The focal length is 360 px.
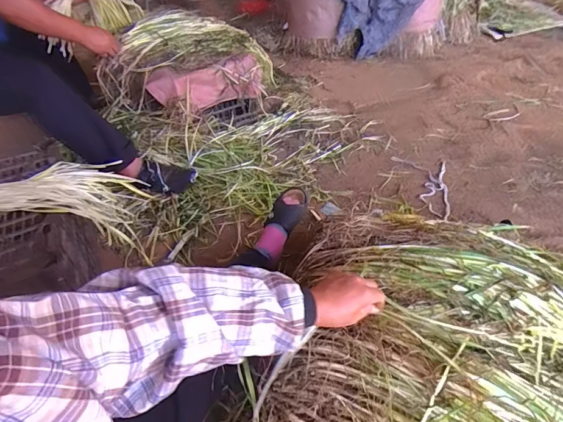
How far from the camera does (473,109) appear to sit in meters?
1.46

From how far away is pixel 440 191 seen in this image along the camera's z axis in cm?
114.6

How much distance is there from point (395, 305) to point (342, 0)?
155.5 cm

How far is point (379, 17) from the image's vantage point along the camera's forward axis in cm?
167.7

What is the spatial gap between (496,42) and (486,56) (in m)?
0.19

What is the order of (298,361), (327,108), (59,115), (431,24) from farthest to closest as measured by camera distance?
(431,24) > (327,108) > (59,115) > (298,361)

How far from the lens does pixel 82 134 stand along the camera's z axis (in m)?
1.16

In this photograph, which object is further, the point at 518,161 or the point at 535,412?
the point at 518,161

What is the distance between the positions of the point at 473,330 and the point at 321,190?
0.71 meters

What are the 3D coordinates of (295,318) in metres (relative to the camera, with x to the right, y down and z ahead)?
(0.018, 0.135, 0.455)

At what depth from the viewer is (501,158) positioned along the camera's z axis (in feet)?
4.06

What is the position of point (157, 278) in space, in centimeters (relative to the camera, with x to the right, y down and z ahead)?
(-13.1, 7.1, 38.1)

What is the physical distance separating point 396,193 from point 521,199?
14.29 inches

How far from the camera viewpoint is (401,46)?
5.762 ft

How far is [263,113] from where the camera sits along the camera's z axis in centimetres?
146.6

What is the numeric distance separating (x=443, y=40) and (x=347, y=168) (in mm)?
1029

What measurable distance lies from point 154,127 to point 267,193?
0.46 metres

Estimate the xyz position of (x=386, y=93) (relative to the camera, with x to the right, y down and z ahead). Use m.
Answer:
(0.462, -0.515, 1.585)

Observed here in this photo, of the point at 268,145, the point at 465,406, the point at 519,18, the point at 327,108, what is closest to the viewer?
the point at 465,406

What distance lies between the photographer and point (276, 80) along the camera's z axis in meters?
1.69

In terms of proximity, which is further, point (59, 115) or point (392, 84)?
point (392, 84)

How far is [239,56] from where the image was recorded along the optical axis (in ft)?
4.21

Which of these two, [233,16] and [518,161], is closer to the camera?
[518,161]
